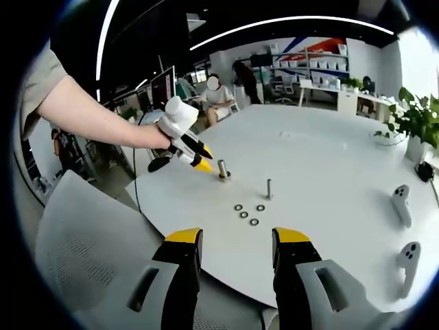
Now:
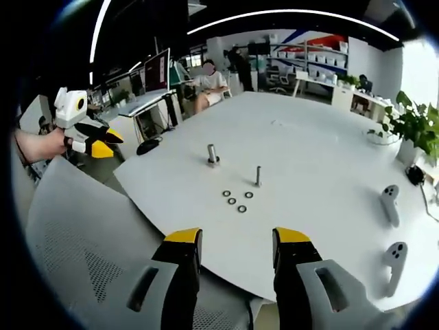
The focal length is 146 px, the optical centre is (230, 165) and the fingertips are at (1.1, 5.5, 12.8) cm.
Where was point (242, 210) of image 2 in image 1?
[254, 223]
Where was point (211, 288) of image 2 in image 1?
[222, 298]
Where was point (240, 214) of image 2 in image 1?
[252, 227]
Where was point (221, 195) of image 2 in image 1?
[233, 209]
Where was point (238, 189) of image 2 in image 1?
[250, 202]
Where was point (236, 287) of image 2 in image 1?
[246, 297]
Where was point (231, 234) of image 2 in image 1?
[244, 246]
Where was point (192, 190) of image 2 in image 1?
[204, 205]
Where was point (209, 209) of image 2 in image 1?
[222, 223]
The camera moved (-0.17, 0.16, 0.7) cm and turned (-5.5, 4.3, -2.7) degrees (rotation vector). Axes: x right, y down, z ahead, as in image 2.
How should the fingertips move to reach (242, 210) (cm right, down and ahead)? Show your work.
Match in image 1: (254, 223)
Lens distortion: small
With the camera's turn undone = (254, 223) rotated by (5.5, -4.3, 2.7) degrees = (240, 208)
Shift in x = 240 − 242 = -2 px, too small to triangulate
Depth by eye ≈ 29.5 cm
Right of the camera ≈ 2.4 cm
Down from the camera ≈ 9.4 cm
From the fingertips = (right, down, depth) − fingertips = (2.4, 9.4, 29.5) − (1.1, 5.5, 12.8) = (1.3, 3.9, 16.7) cm
Between the fingers? no
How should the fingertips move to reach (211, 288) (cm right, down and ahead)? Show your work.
Match in image 1: (222, 298)
Lens distortion: too large to triangulate
Depth by eye ≈ 18.1 cm
Right of the camera ≈ -3.3 cm
Down from the camera ≈ 20.9 cm
From the fingertips = (right, down, depth) − fingertips = (-3.3, 20.9, 18.1) − (1.1, 5.5, 12.8) = (-4.4, 15.4, 5.3) cm
Between the fingers? no
